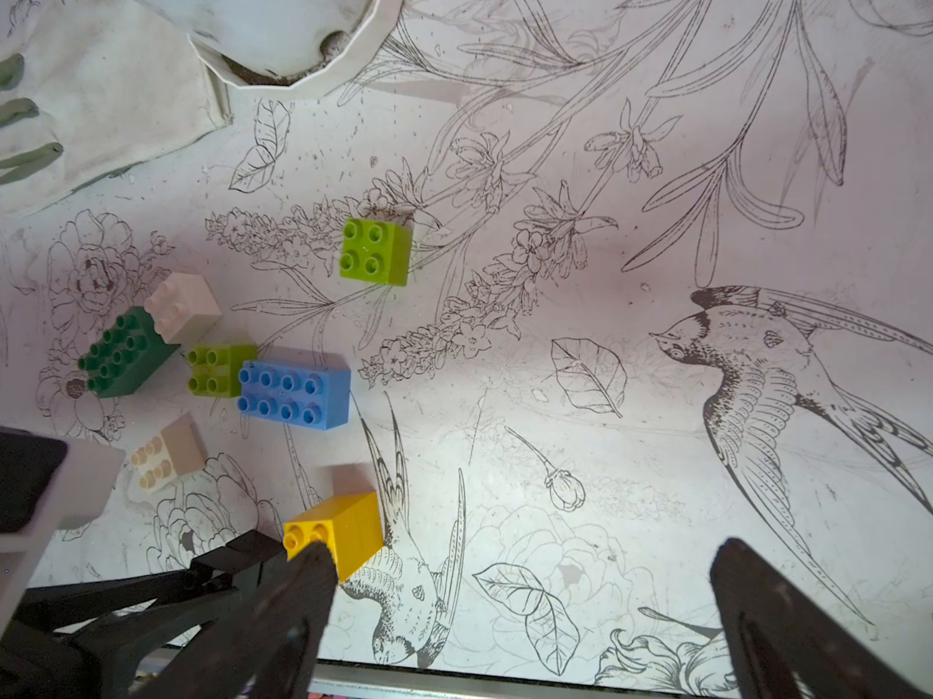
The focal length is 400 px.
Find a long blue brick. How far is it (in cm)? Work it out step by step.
Position in the image: (291, 393)
Endpoints: (242, 387), (347, 402)
Size in the image = sqrt((347 - 242)^2 + (402 - 387)^2) = 106 px
Real size: about 6.7 cm
Distance from the camera = focal length * real size / size in the image = 400 * 6.7 / 106 = 25.3 cm
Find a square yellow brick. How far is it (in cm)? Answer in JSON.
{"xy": [341, 523], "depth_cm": 21.4}
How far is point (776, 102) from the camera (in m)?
0.183
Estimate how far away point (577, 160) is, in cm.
20.8
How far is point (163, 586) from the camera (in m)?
0.212
